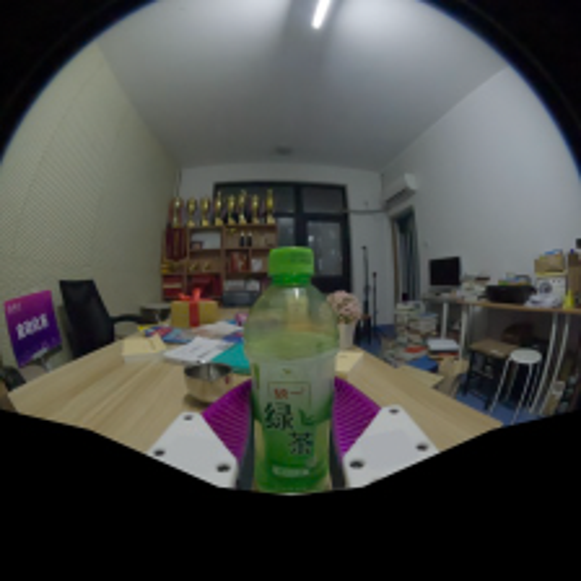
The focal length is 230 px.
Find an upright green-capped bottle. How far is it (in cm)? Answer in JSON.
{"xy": [291, 364], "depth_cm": 10.9}
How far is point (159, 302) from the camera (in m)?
2.90
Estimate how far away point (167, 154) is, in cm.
254.9
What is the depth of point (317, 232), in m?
3.74
